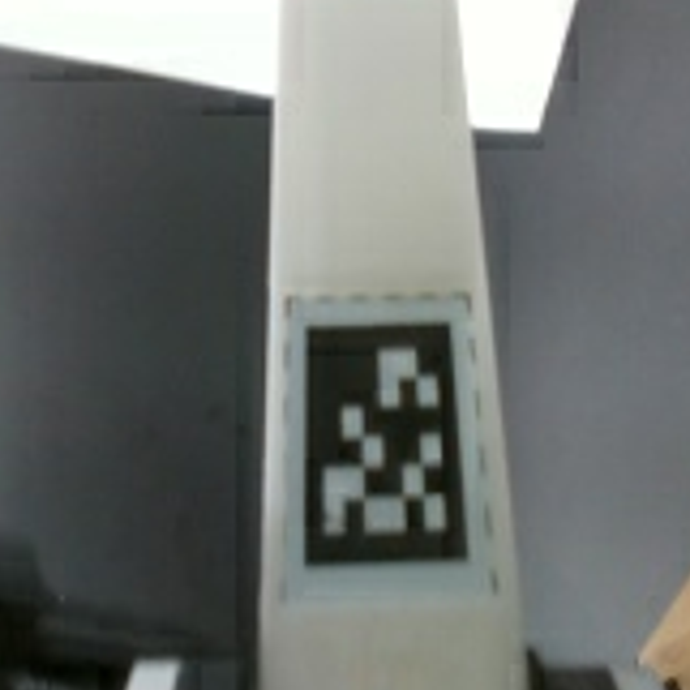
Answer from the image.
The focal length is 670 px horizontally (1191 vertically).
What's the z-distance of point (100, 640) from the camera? Around 449 millimetres
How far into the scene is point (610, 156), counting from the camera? Around 243 millimetres
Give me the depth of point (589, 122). Around 236 millimetres
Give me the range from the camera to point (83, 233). Around 267 millimetres
